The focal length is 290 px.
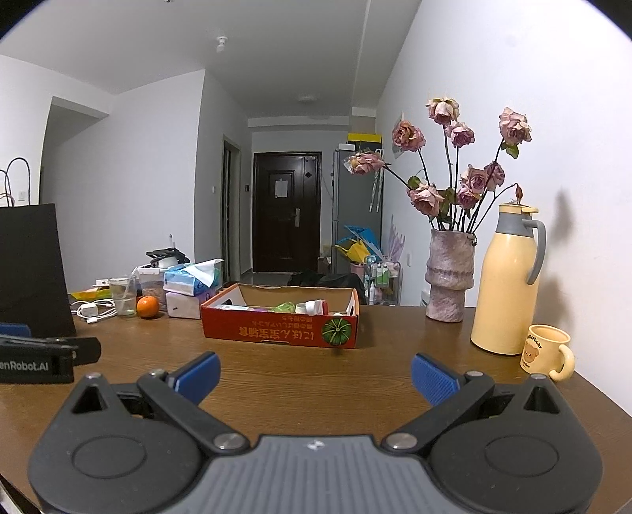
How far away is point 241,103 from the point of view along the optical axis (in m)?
3.637

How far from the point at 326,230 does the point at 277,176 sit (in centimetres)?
129.1

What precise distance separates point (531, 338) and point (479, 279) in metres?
0.671

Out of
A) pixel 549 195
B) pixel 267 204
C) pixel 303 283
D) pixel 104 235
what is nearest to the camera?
pixel 549 195

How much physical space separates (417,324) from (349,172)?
2779 mm

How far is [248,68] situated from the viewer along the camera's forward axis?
2.586 metres

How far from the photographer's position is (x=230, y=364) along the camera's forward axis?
50.2cm

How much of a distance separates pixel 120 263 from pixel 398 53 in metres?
3.694

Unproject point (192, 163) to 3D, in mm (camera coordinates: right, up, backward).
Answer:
(-1310, 1284, -2701)

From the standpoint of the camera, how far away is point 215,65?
2.405m

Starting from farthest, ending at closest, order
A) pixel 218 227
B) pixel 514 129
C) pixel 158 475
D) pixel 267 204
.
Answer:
pixel 267 204, pixel 218 227, pixel 514 129, pixel 158 475

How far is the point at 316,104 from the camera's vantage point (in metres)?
3.813

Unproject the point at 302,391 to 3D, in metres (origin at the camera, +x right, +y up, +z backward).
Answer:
(-0.022, -0.162, -0.434)

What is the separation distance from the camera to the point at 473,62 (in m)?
0.831

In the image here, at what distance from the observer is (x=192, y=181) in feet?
9.011

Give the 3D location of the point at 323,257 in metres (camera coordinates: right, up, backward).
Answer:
(0.105, 0.475, -4.990)

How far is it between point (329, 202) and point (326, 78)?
228.3cm

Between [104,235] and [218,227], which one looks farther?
[218,227]

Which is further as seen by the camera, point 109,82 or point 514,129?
point 109,82

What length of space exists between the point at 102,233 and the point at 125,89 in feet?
6.044

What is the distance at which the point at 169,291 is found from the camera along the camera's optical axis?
710 millimetres

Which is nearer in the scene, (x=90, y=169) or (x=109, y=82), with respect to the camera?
(x=109, y=82)

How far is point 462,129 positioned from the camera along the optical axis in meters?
0.488
